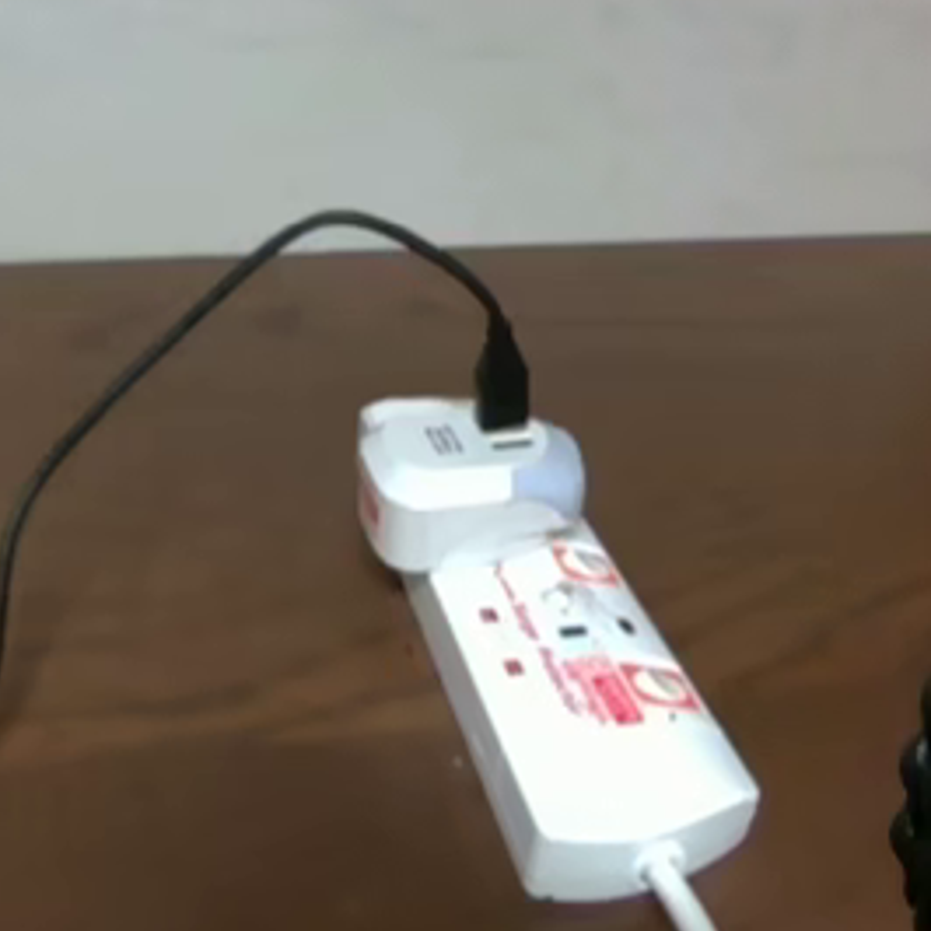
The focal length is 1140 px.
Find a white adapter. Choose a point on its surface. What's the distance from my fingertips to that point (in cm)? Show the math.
Where the fingertips would meet: at (316, 818), depth ≈ 9.5 cm
White adapter: at (621, 789), depth ≈ 28.3 cm
Forward = object depth - fingertip depth = 28.3 - 9.5 = 18.8 cm
Right of the fingertips ≈ 7.6 cm
Down from the fingertips ≈ 6.2 cm
Straight-line distance = √(forward² + right² + down²) = √(18.8² + 7.6² + 6.2²) = 21.2 cm
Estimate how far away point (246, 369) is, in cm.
51.4
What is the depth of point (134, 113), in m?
0.576
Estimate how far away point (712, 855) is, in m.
0.286
